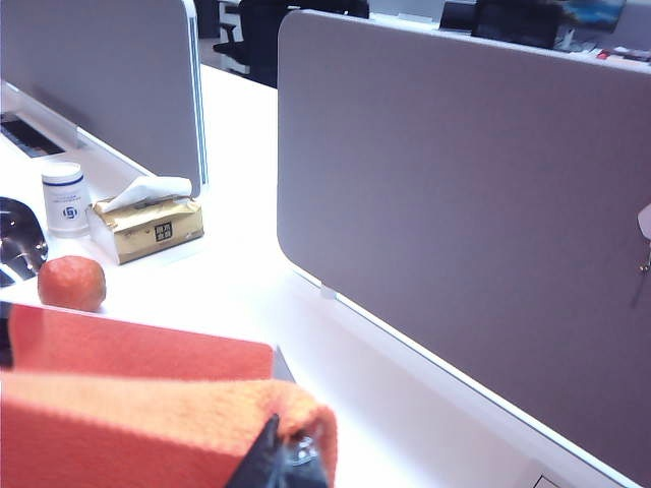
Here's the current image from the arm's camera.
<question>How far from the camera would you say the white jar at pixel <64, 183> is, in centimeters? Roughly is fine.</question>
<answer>About 67 centimeters.</answer>
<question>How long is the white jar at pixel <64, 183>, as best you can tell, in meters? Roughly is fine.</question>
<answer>About 0.11 meters.</answer>
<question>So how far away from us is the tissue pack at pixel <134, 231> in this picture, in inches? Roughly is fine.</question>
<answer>About 25 inches.</answer>
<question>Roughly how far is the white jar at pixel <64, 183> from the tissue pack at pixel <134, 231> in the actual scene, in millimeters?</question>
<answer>About 136 millimeters.</answer>
